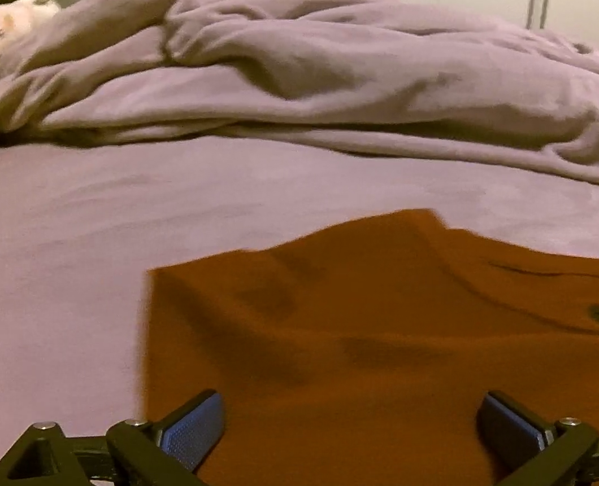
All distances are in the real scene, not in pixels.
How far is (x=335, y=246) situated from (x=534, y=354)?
0.119 m

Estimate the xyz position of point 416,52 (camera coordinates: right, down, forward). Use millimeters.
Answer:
(116, -204, 405)

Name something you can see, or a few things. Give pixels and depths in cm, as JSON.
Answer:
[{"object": "rust-orange shirt", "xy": [405, 353], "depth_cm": 16.7}, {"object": "purple bed sheet", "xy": [21, 274], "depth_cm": 24.5}, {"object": "crumpled purple duvet", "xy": [377, 87], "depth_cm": 39.8}]

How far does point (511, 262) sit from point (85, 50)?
579 millimetres

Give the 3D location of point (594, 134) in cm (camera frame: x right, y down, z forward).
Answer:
(30.3, -12.7, 36.0)

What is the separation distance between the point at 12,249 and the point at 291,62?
31.8 cm

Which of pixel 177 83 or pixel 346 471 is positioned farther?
pixel 177 83

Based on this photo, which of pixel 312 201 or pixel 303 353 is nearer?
pixel 303 353

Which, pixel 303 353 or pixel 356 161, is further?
pixel 356 161

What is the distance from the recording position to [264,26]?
1.484 ft

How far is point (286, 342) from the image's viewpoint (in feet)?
0.580

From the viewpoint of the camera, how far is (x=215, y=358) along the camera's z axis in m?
0.171

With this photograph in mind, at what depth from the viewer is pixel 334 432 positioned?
0.444ft

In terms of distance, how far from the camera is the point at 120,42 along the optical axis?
51.3 cm

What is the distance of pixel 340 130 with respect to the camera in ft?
1.363

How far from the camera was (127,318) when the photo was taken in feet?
0.680

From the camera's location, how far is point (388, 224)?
0.244 m

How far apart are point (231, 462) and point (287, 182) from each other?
24.3cm
